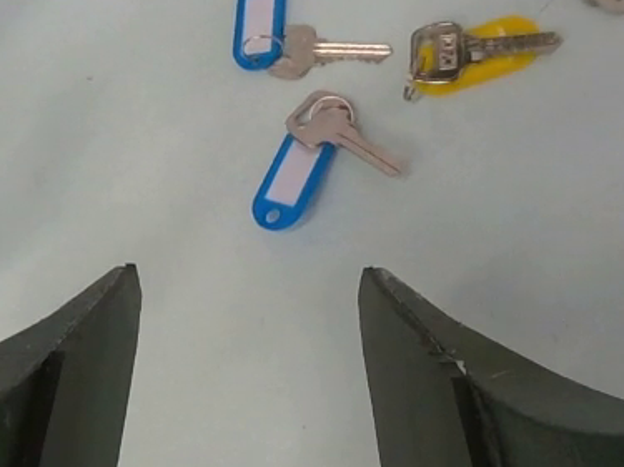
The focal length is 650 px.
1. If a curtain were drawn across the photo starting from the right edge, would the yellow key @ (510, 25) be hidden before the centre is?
Yes.
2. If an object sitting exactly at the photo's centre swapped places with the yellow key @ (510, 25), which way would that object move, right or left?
Right.
